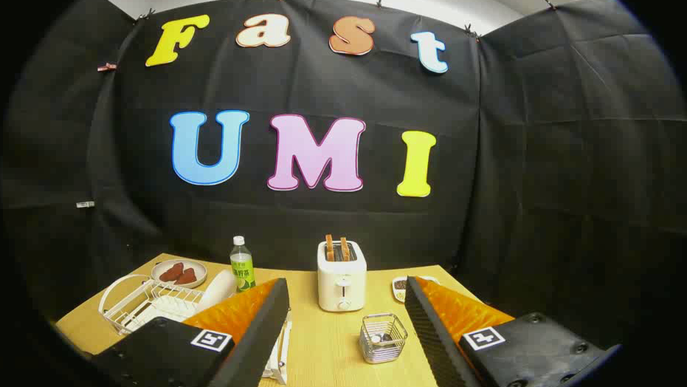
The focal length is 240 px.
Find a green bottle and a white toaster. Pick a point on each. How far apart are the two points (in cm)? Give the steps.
Green bottle: at (242, 264), depth ~ 54.4 cm
White toaster: at (342, 275), depth ~ 52.1 cm
Offset in the image plane ~ 25.8 cm
Depth offset = 54.4 - 52.1 = 2.3 cm
Straight-line distance = sqrt(offset in the image plane**2 + depth offset**2) = sqrt(25.8**2 + 2.3**2) = 25.9 cm
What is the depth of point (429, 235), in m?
0.982
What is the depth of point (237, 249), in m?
0.552
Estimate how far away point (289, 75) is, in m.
0.785
